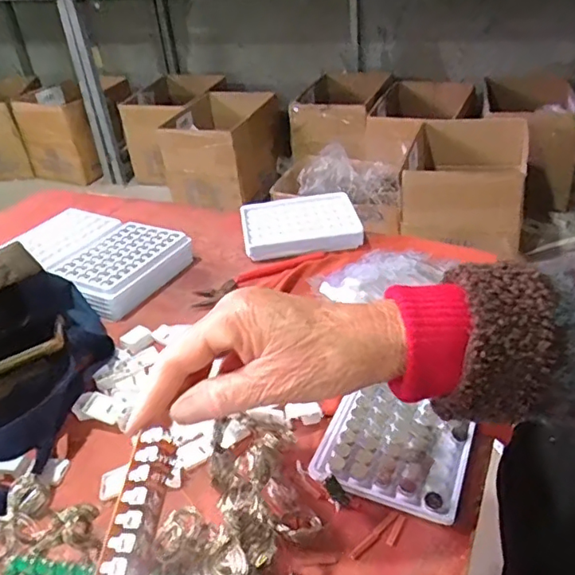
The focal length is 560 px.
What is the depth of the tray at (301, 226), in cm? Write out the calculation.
Endpoints: (242, 234), (360, 219)
Actual size: about 13.8 cm
Size in the image = sqrt((360 - 242)^2 + (234 - 219)^2) = 119 px
Depth = focal length * actual size / size in the image = 560 * 13.8 / 119 = 64.9 cm
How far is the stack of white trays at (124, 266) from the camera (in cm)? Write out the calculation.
Endpoints: (91, 306), (184, 233)
Actual size: about 12.6 cm
Size in the image = sqrt((184 - 91)^2 + (306 - 233)^2) = 118 px
Depth = focal length * actual size / size in the image = 560 * 12.6 / 118 = 59.8 cm
